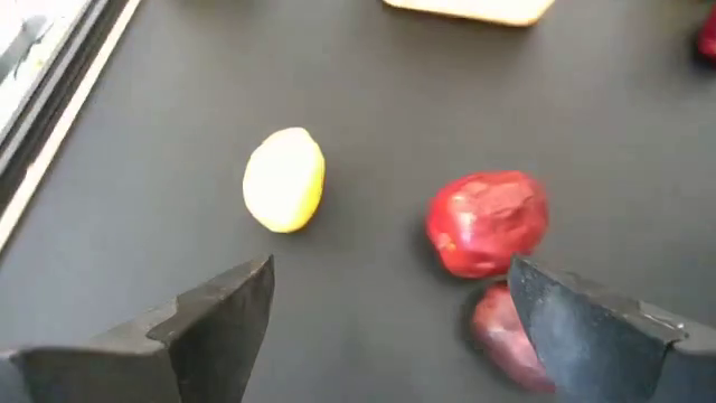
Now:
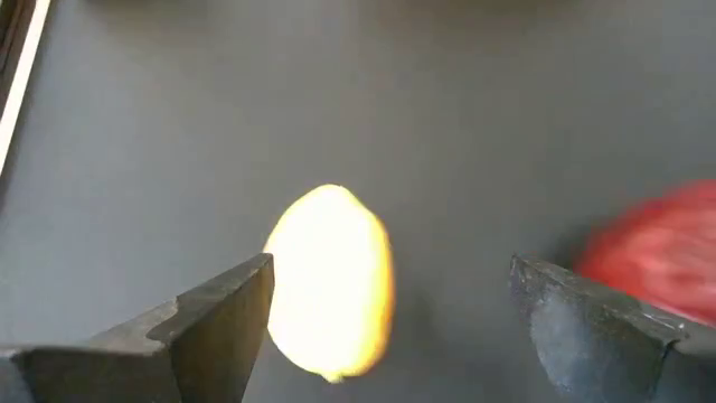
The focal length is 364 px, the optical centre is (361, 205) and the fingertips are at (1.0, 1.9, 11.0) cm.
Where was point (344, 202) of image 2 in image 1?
[302, 139]
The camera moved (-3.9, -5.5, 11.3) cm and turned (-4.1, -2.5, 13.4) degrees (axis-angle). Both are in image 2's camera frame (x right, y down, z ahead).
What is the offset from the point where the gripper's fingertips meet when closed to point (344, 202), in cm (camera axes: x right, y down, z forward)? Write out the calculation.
In image 1: (302, 139)
Lens distortion: small
With the camera's turn undone = (302, 139) rotated by (4.1, 2.5, -13.4) degrees = (301, 126)
Shift in y = 126 − 202 = -76 px
Pixels from centre = 126 − 205 = -79 px
Depth = (focal length × move down − pixels from centre × move ahead) / shift = (364 × (-5.5) − (-79) × 11.3) / (-76) = (-2002 − (-892.7)) / (-76) = -1109.3 / (-76) = 14.6 cm
Right of the camera = (x − centre x) × depth / focal length = (344 − 361) × 14.6 / 364 = -0.7 cm
Down from the camera = (y − centre y) × depth / focal length = (202 − 205) × 14.6 / 364 = -0.1 cm
From the fingertips = (right, down, depth) − fingertips = (-0.7, -0.1, 14.6) − (1.0, 1.9, 11.0) = (-1.7, -2.0, 3.6) cm
Between the fingers? no
